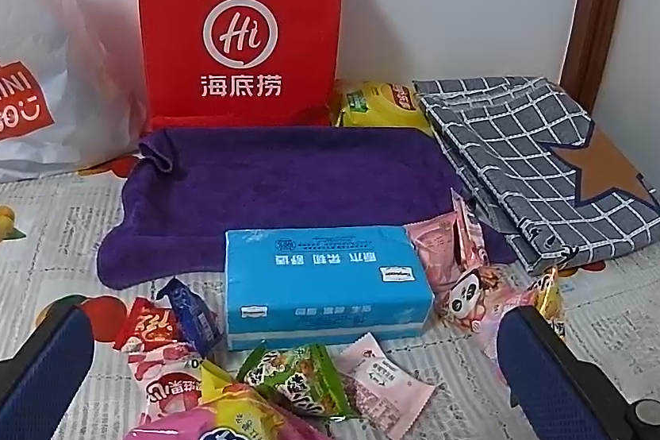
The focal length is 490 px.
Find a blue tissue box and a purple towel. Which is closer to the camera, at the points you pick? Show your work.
Blue tissue box: pixel (298, 286), depth ≈ 34.8 cm
Purple towel: pixel (197, 186), depth ≈ 53.8 cm
Depths: 34.8 < 53.8
Closer to the camera: blue tissue box
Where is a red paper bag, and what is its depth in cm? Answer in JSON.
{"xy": [236, 3], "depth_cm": 51.4}
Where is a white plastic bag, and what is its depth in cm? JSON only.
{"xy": [3, 56], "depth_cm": 43.6}
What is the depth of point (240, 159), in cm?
58.3
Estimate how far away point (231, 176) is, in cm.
55.8
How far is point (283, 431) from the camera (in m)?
0.254
